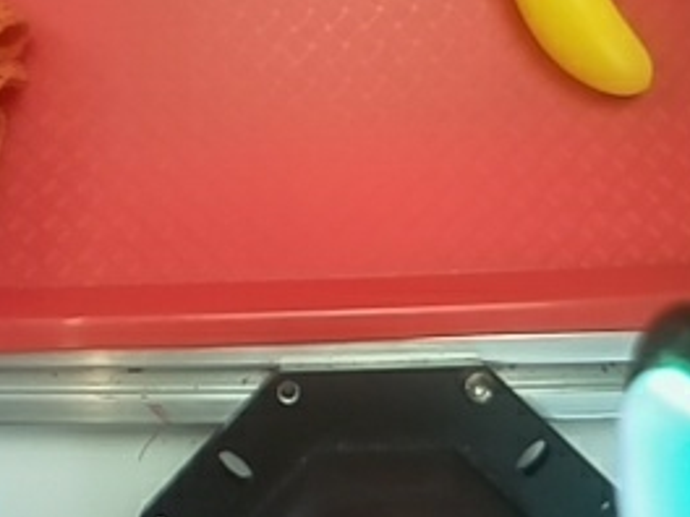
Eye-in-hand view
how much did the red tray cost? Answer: can't tell from the photo
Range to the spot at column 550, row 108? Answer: 0.29 meters
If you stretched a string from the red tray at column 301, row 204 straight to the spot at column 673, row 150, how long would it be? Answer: 0.13 meters
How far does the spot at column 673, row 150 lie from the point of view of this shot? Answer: 0.29 meters
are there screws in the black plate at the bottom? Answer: yes, there are
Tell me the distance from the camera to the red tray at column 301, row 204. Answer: 0.29 meters
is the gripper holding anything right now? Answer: no, it doesn't look like it's holding or touching anything.
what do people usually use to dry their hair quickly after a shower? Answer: a hair dryer
